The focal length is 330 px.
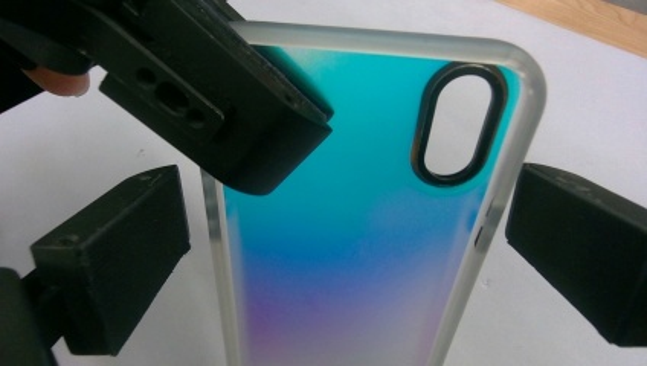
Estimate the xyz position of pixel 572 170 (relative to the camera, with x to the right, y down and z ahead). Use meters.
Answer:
(0.171, -0.009, 0.225)

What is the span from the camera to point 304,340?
0.429 feet

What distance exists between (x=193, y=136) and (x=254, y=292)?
73 mm

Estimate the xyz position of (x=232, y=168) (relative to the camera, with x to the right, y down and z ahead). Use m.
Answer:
(-0.018, -0.003, 0.065)

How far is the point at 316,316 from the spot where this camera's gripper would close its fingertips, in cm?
4.6

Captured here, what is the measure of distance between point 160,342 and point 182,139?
18.1 cm

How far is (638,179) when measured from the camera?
0.713 ft

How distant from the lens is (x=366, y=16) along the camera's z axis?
0.350 metres

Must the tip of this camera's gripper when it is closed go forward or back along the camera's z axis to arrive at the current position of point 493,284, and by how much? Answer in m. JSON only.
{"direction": "forward", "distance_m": 0.079}

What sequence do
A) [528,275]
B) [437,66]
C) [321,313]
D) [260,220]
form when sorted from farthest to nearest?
[528,275], [321,313], [260,220], [437,66]

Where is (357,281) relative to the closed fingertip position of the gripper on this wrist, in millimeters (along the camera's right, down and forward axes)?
(3, 28, 2)

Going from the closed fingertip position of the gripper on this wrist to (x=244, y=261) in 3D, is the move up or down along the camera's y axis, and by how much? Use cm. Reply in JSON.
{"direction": "down", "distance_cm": 1.9}

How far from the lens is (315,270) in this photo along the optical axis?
4.39 inches

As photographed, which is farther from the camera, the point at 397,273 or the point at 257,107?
the point at 397,273

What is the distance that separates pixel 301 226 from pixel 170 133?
5.1 centimetres

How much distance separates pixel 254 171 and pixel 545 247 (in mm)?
67

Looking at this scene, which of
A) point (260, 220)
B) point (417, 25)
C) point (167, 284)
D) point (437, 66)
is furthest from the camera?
point (417, 25)

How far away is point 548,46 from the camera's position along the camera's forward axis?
0.296 meters

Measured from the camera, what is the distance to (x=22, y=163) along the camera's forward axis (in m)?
0.284

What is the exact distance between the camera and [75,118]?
1.006 ft

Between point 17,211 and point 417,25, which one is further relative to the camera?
point 417,25

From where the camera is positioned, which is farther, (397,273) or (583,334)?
(583,334)

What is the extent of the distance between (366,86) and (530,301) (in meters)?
0.172

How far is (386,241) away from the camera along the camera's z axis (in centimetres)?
10.6

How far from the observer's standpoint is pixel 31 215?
25.4 centimetres

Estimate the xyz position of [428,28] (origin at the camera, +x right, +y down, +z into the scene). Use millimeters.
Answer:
(104, -153, 327)

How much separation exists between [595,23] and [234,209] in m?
0.423
